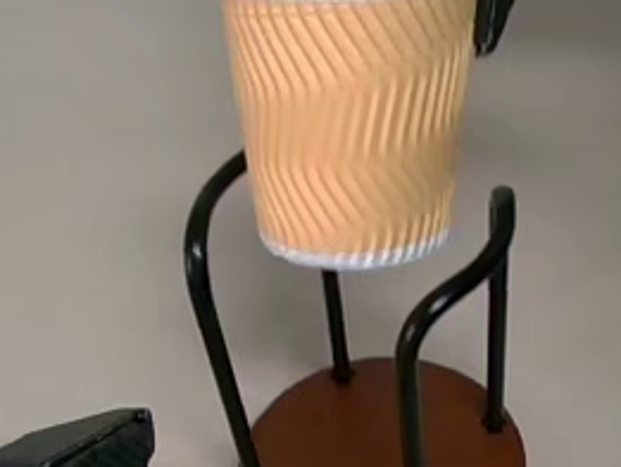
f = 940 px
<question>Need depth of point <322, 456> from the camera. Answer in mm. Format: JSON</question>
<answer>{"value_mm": 337}</answer>
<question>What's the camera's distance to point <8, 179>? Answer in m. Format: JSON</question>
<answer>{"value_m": 0.51}</answer>
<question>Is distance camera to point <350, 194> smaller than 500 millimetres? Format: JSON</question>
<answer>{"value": true}</answer>
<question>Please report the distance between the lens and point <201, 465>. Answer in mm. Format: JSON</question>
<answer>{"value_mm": 347}</answer>
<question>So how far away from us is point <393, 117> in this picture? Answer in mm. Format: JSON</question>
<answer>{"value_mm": 246}</answer>
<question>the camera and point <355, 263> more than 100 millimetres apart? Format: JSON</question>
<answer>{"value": true}</answer>
